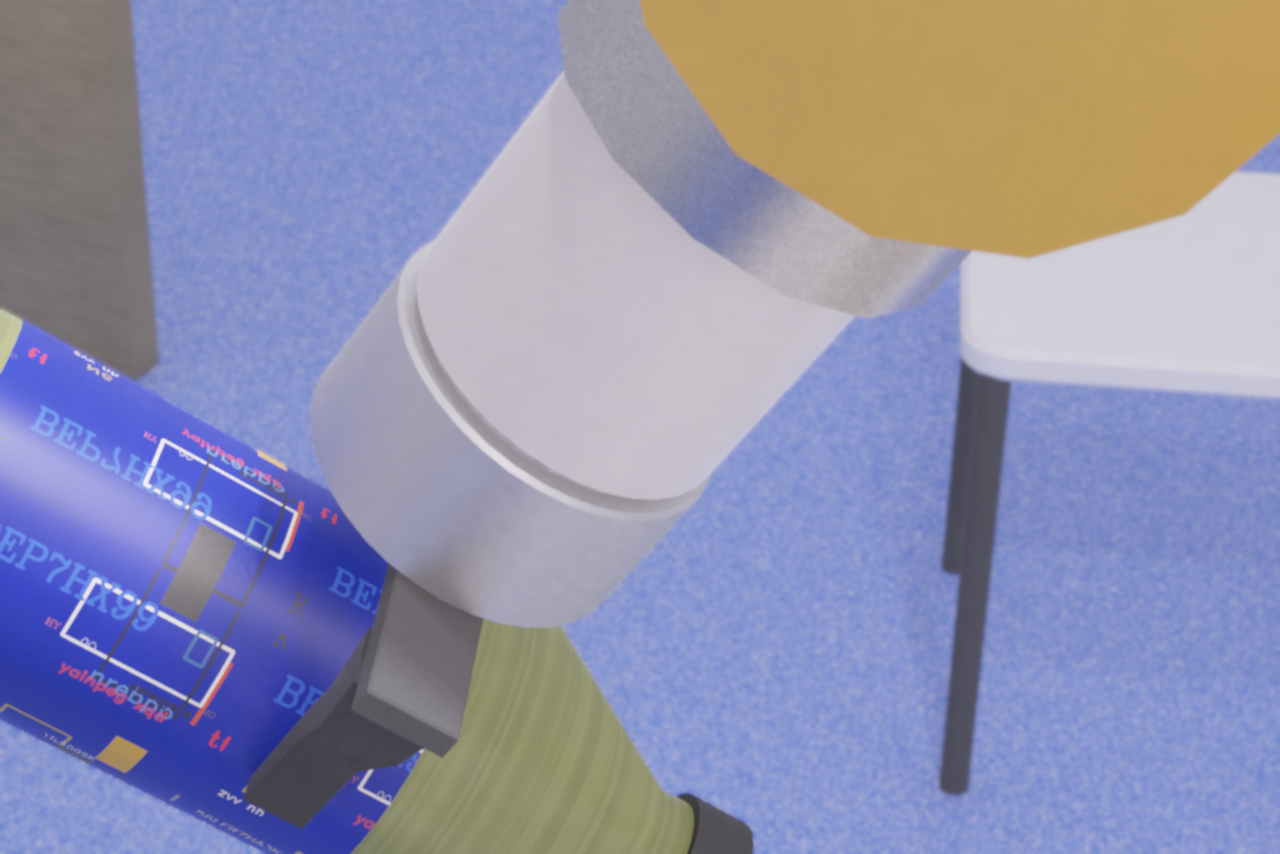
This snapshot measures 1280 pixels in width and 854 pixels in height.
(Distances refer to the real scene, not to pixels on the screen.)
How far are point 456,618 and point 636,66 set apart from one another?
10.5 cm

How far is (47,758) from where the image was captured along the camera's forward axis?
2.330 metres

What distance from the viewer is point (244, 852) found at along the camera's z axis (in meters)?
2.217

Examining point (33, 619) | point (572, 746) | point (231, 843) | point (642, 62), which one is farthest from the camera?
point (231, 843)

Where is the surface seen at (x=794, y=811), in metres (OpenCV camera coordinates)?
(0.140, 0.347, 2.285)

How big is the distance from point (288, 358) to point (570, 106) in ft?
8.783

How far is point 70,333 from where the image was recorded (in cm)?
297.1

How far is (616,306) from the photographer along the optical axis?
38.6 cm

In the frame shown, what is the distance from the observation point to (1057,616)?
2576 mm

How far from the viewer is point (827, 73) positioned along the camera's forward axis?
33.4cm

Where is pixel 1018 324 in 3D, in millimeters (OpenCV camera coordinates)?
(318, -86, 2126)

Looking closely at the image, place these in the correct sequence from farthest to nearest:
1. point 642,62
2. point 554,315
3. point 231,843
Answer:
point 231,843
point 554,315
point 642,62

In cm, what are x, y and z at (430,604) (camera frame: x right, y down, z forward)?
(-3.5, 3.0, 42.2)

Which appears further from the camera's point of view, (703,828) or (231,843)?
(231,843)

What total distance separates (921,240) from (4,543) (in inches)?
6.98

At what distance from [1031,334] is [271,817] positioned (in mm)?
1705

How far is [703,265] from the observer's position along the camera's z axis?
1.243 ft

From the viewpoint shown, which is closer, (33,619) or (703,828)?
(33,619)

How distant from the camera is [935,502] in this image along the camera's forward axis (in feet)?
9.090

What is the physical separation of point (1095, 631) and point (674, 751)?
1.571 feet

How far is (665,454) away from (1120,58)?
0.113 metres

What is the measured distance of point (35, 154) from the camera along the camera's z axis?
2.871 metres
